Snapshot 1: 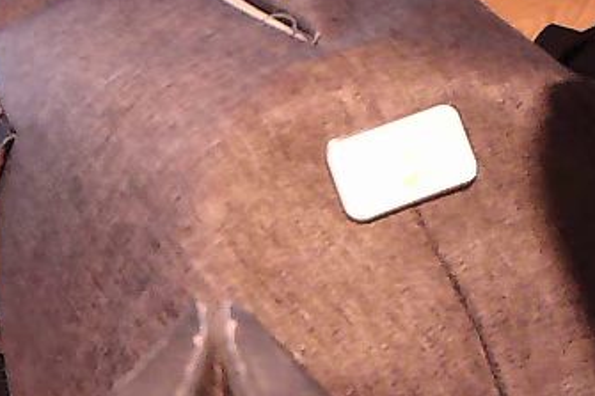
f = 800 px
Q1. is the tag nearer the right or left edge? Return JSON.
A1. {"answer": "right"}

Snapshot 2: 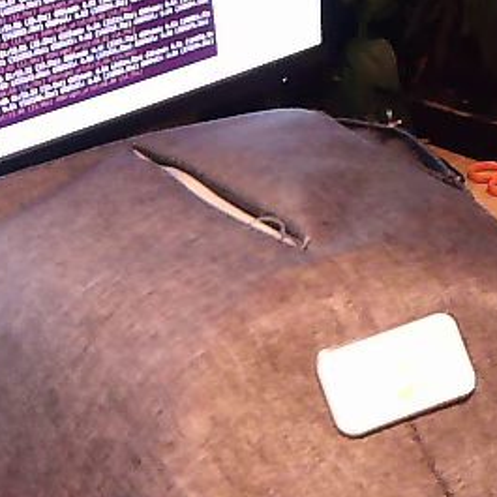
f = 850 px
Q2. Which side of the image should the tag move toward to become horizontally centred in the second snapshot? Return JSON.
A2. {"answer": "left"}

